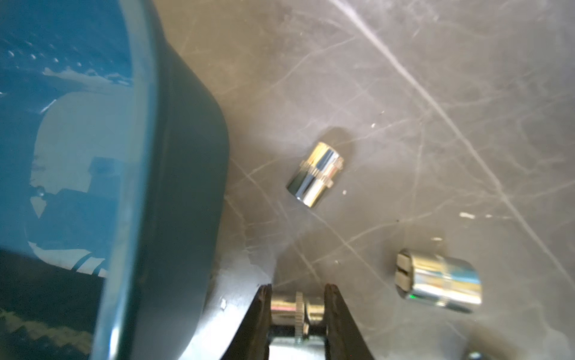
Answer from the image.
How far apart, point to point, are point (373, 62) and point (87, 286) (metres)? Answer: Estimated: 0.19 m.
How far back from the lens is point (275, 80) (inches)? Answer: Estimated at 4 in.
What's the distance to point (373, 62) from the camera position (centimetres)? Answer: Its depth is about 10 cm.
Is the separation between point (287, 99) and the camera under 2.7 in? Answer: nope
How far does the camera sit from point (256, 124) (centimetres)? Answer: 11 cm.
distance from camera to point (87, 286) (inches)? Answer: Close to 4 in.
